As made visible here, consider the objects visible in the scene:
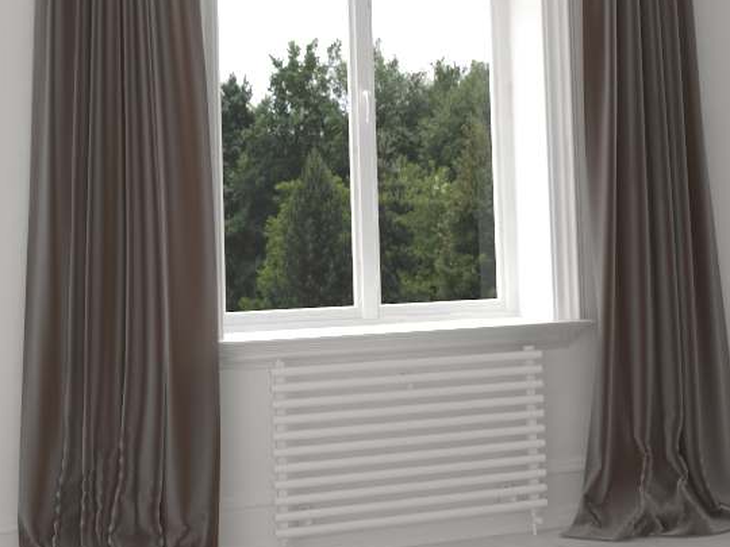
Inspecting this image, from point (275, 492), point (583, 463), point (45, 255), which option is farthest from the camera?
point (583, 463)

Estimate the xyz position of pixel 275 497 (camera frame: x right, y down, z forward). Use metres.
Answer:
(-0.26, 0.66, 3.64)

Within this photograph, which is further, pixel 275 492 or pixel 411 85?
pixel 411 85

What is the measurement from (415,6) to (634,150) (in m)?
0.96

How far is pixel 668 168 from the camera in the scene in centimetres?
393

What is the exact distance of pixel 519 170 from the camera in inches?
167

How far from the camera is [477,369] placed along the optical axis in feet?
12.5

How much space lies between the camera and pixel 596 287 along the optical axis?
3946 millimetres

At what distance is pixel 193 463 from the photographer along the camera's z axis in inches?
138

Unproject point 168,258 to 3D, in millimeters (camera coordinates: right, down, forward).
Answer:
(-561, -45, 3490)

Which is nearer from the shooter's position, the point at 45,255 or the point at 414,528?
the point at 45,255

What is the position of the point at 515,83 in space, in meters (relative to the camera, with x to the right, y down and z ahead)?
(0.54, -0.69, 4.26)

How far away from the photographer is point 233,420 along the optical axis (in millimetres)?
3703

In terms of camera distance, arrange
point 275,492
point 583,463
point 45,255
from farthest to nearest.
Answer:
point 583,463 > point 275,492 > point 45,255

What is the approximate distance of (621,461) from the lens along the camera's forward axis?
3.95 metres

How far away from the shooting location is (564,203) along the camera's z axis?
4.03 metres

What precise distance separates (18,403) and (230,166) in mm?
1042

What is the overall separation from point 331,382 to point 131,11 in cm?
125

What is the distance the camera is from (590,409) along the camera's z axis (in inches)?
159

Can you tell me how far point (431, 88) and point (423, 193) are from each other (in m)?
0.38

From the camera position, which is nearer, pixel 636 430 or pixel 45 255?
pixel 45 255

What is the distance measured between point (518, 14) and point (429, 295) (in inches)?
41.4

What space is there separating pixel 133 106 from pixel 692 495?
85.9 inches
